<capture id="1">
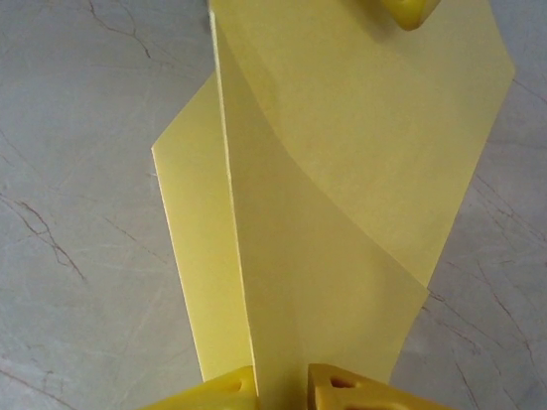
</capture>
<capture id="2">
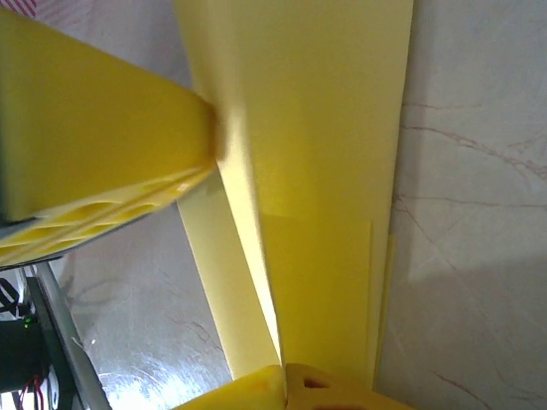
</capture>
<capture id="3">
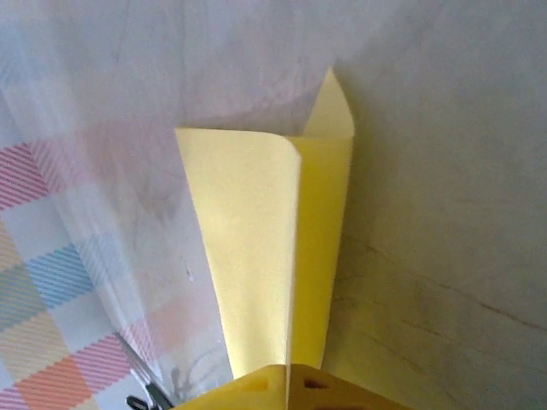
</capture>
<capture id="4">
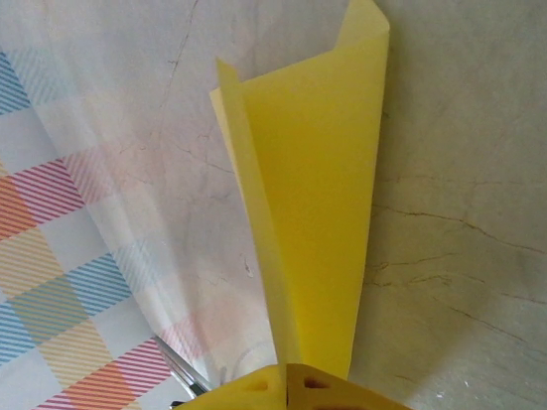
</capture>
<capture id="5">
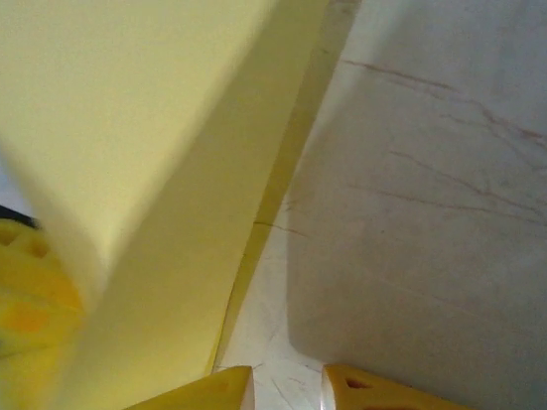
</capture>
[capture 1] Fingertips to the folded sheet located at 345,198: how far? Around 61 millimetres to the folded sheet located at 345,198.
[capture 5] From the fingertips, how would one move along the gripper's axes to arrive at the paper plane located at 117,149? 50 millimetres to the left, 46 millimetres up and 47 millimetres forward to get there.
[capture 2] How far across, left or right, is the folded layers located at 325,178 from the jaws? I'd say 9 millimetres to the right.
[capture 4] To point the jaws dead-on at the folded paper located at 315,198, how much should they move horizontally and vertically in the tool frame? 7 millimetres to the right and 39 millimetres up should do it.
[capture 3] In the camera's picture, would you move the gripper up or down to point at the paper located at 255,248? It's up.
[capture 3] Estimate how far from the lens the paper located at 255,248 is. It's 107 millimetres away.
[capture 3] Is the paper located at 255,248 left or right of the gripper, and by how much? That's 8 millimetres to the left.
